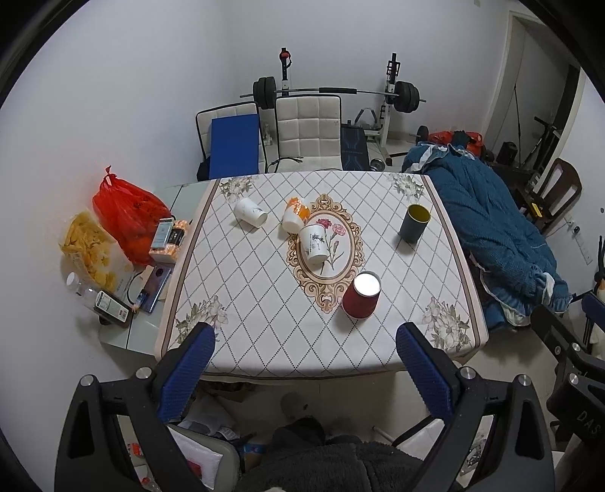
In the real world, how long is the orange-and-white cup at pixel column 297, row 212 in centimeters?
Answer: 10.2 centimetres.
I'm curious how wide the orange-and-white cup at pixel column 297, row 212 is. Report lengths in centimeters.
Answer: Close to 6.6 centimetres.
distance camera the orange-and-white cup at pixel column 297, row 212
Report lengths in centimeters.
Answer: Its depth is about 63.0 centimetres.
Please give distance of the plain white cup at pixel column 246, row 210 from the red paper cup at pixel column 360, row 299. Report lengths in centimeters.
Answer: It's about 41.1 centimetres.
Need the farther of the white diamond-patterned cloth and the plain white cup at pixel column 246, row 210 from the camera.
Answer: Probably the plain white cup.
